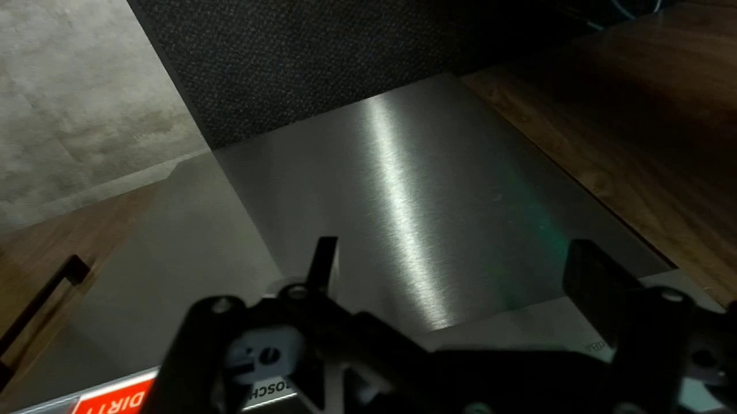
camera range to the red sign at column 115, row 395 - 35.9 centimetres
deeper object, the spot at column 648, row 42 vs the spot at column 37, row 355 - the spot at column 648, row 42
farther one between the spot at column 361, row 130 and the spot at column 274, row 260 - the spot at column 361, row 130
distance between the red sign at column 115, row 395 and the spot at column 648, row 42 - 88.2 centimetres
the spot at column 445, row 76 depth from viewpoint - 82.1 centimetres
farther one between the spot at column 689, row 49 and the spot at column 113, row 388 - the spot at column 689, row 49
